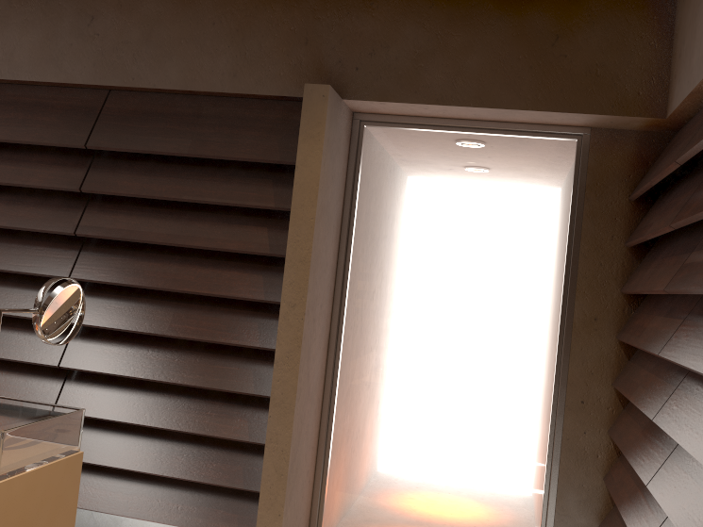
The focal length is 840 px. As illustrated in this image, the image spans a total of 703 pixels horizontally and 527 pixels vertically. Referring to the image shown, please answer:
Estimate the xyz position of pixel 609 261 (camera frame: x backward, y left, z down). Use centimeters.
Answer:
(-345, -105, -1)

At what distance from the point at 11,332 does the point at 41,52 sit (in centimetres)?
126

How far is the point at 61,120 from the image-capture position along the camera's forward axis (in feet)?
11.9

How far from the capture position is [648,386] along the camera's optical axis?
2.80 metres

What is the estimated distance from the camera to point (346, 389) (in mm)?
3664

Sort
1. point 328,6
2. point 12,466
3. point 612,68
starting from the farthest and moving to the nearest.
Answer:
point 328,6, point 612,68, point 12,466

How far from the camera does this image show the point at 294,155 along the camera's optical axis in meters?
3.39

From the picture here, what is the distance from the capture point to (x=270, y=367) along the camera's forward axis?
3.42 metres

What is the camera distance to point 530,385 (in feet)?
11.6

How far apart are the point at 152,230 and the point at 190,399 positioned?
2.38ft

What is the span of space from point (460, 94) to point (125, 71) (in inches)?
57.3

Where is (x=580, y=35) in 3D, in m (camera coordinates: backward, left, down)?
(-3.26, -0.89, -0.89)

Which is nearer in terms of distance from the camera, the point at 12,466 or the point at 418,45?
the point at 12,466

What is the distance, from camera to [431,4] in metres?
3.37

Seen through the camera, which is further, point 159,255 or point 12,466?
point 159,255

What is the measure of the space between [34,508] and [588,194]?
7.89 ft

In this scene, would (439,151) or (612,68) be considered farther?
(439,151)

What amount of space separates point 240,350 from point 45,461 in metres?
1.29

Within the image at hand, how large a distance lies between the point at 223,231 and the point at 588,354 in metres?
1.58

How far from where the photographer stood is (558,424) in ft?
11.4

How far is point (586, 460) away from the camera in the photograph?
345 cm

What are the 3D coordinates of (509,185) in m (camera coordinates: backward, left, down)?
(-3.57, -0.67, -0.33)

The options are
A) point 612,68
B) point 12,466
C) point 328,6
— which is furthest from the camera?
point 328,6
